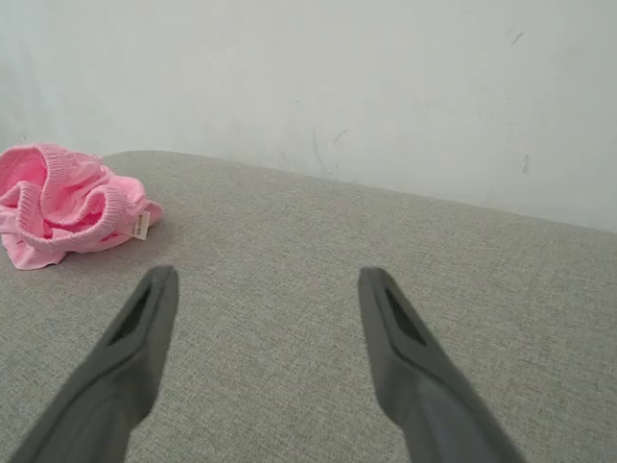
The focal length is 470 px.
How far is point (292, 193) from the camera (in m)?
0.47
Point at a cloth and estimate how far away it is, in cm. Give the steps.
Position in the image: (61, 206)
Edges: (20, 268), (97, 158)
Size in pixels = √((97 - 20)² + (268 - 158)²) = 134 px
Real size ≈ 11.2 cm
Distance = focal length · real size / size in pixels = 470 · 11.2 / 134 = 39.3 cm
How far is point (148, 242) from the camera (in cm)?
39.7
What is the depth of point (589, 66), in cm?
42.6
